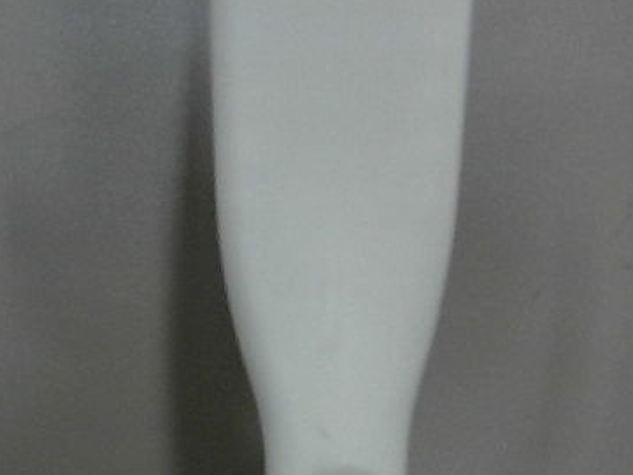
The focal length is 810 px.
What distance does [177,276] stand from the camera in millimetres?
267

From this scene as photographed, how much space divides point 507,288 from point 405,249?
13.9cm

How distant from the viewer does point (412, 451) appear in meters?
0.277

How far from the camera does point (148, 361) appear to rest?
267mm

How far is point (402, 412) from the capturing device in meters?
0.151

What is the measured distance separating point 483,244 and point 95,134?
0.440ft

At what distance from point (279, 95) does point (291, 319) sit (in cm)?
4.1

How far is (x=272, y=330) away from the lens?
0.148m

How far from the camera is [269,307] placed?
0.487 feet

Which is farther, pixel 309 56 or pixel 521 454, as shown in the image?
pixel 521 454

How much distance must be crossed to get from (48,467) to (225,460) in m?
0.060

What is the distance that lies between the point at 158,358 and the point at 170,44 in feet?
0.339

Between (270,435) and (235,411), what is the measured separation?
0.124 meters

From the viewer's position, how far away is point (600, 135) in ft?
0.928

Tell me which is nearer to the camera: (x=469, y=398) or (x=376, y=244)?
(x=376, y=244)

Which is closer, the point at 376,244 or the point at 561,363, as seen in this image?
the point at 376,244

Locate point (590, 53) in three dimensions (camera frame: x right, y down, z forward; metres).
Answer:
(0.091, -0.061, 0.282)

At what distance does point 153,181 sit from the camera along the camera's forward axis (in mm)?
266

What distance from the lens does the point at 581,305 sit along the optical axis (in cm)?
28.3

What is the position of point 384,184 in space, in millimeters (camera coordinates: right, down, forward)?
(12, -9, 150)

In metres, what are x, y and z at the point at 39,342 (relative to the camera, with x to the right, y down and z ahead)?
(-0.092, 0.035, 0.263)
